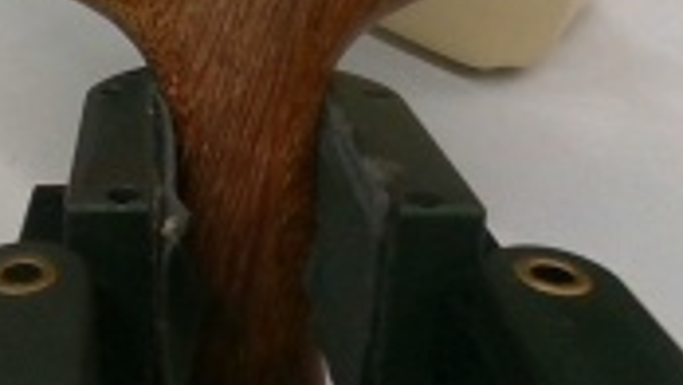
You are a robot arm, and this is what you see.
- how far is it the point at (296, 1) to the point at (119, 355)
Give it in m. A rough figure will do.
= 0.04
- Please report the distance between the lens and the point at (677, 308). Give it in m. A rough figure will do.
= 0.23
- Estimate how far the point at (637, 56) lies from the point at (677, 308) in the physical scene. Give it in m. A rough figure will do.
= 0.10
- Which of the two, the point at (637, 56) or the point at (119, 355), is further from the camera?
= point at (637, 56)
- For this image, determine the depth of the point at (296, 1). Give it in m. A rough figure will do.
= 0.08
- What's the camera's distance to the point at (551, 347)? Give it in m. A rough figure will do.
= 0.07
